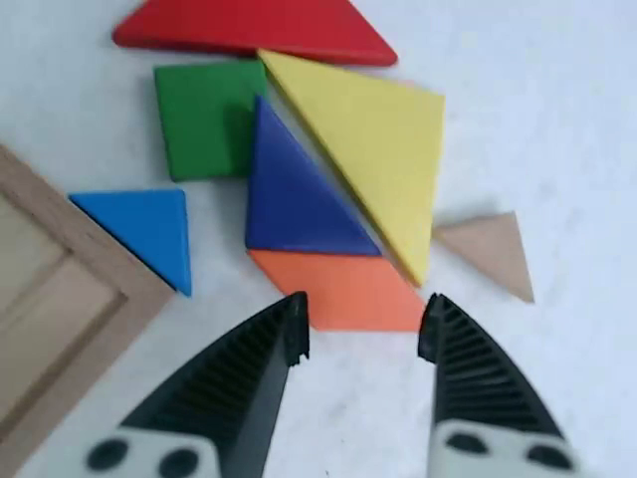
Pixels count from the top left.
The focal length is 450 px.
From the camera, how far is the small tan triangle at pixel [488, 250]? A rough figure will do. 17 cm
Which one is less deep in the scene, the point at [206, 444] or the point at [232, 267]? The point at [206, 444]
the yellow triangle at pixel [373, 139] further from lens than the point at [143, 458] Yep
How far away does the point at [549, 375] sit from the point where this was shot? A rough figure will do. 18 cm
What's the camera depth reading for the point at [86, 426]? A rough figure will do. 14 cm
